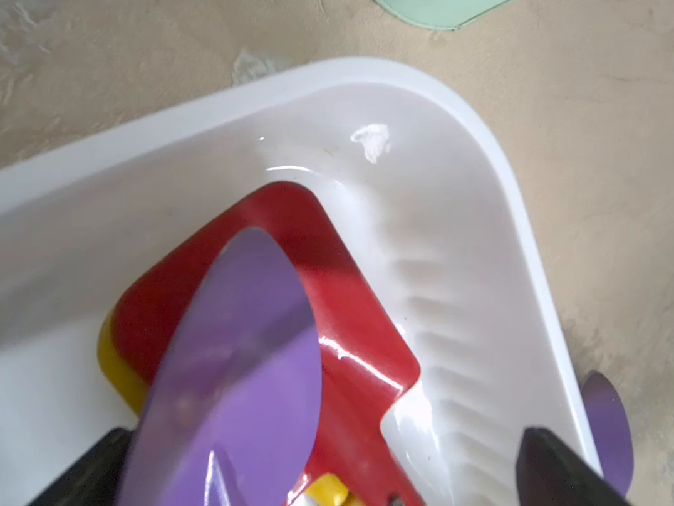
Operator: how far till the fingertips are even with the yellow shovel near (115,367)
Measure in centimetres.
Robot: Roughly 1.9 cm.
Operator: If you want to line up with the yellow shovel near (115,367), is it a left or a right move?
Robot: Confirmed: left.
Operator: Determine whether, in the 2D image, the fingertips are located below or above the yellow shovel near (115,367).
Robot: In the 2D image, the fingertips are below the yellow shovel near (115,367).
